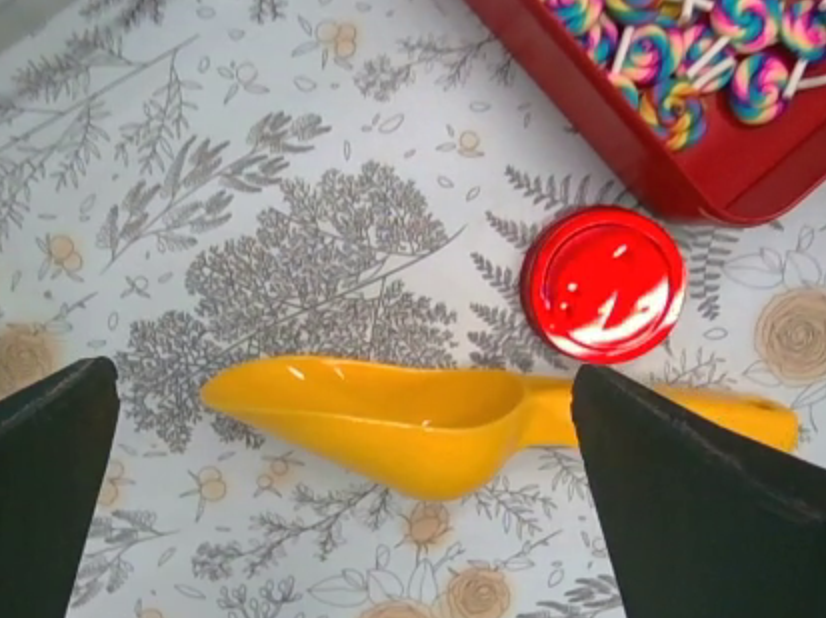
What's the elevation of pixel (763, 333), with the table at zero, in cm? 0.0
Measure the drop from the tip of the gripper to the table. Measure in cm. 17.7
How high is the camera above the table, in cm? 32.4
